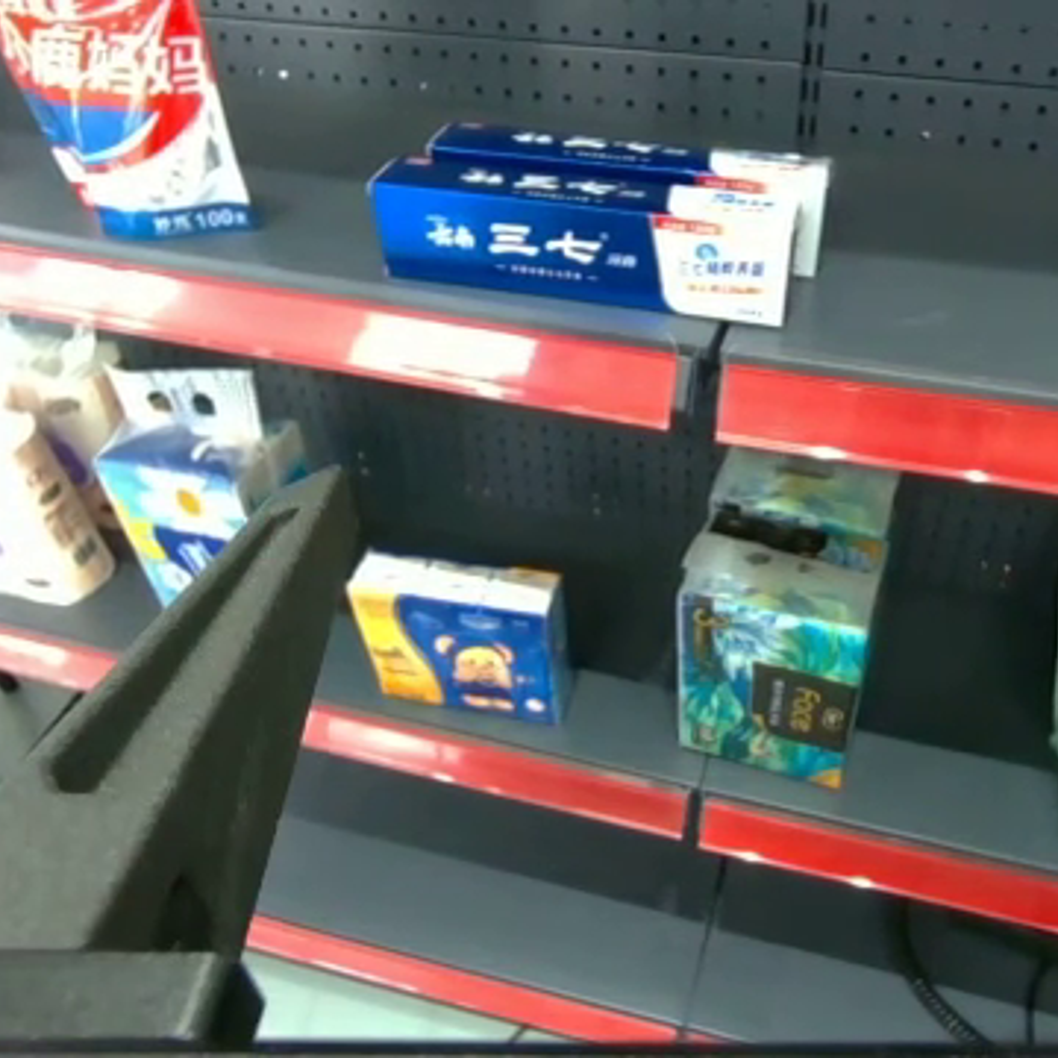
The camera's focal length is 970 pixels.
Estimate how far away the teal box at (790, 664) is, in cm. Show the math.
True size ≈ 12.8 cm
Opposite edges: (681, 636), (860, 682)
Size in the image = sqrt((860 - 681)^2 + (682 - 636)^2) = 185 px
Distance = focal length * true size / size in the image = 970 * 12.8 / 185 = 67.1 cm
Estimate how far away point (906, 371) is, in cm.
47.1
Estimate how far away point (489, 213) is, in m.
0.504
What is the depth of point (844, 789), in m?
0.764
